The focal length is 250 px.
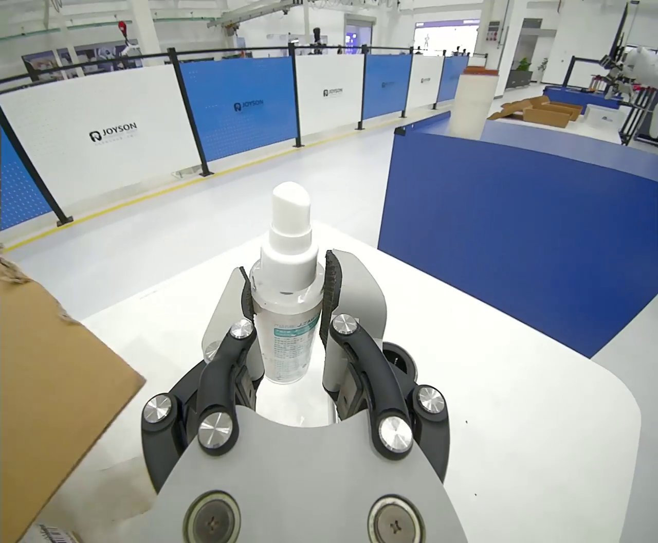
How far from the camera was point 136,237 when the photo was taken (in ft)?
6.025

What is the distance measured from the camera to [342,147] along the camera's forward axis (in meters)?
3.304

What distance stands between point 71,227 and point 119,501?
2632mm

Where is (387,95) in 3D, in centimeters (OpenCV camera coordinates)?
(126.5, -275.7, 377.6)

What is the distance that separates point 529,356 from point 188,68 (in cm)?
311.9

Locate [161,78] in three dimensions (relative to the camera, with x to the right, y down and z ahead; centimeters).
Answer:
(-131.2, -170.9, 214.2)

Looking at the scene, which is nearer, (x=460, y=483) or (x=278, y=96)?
(x=460, y=483)

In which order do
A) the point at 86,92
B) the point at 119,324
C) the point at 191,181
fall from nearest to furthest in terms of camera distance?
the point at 119,324, the point at 86,92, the point at 191,181

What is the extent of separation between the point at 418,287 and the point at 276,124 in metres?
3.270

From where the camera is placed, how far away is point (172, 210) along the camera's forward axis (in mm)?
2146

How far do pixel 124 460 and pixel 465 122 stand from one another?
2.874 feet

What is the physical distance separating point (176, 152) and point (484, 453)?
118.76 inches

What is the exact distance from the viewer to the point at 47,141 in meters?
1.828

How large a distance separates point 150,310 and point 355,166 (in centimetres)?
275.0

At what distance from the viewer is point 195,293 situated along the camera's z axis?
435mm

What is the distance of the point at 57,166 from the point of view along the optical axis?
1.936m

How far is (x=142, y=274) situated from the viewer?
1.503 metres

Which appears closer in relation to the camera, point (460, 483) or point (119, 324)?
point (460, 483)

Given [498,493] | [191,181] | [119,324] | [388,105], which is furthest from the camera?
[388,105]

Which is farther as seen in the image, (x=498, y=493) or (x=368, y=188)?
(x=368, y=188)

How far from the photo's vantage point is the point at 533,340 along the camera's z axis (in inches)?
12.29

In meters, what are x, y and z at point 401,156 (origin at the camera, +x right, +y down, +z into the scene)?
(0.267, -0.322, 0.695)

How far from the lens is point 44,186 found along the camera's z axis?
1933mm
